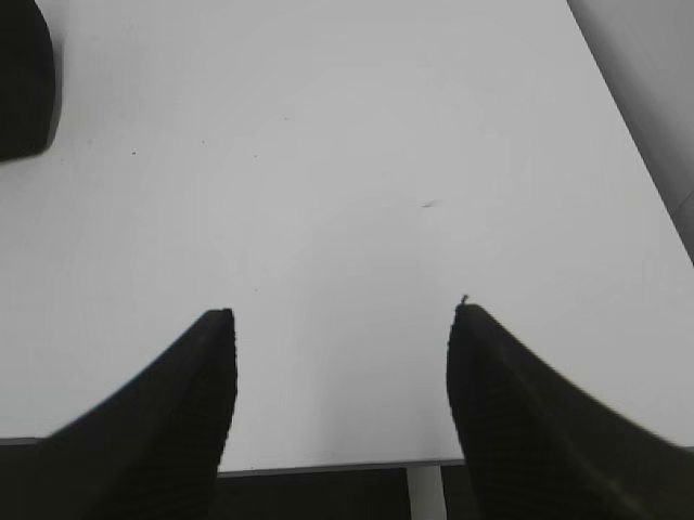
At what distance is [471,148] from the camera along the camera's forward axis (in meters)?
0.386

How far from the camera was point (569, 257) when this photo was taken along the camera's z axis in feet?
1.115

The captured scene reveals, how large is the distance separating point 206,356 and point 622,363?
0.924 feet

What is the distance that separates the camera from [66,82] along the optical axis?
1.408ft

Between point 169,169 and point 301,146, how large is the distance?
0.315 ft

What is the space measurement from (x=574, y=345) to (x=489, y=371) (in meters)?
0.244

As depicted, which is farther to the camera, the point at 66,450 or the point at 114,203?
the point at 114,203

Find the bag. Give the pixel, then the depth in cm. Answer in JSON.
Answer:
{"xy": [24, 81], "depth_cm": 38.1}

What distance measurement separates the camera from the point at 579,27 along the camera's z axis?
1.580 feet

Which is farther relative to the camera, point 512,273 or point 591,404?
point 512,273

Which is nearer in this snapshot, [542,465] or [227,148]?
[542,465]

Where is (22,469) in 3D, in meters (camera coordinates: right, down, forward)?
(-0.038, 0.027, 0.063)

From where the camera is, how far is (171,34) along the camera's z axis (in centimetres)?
45.5

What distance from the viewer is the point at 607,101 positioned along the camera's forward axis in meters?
0.404

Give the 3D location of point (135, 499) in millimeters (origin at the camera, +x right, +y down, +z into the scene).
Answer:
(-25, 31, 63)

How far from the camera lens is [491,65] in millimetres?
427

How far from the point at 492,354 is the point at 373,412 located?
0.213 m

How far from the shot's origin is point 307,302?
32.9 cm
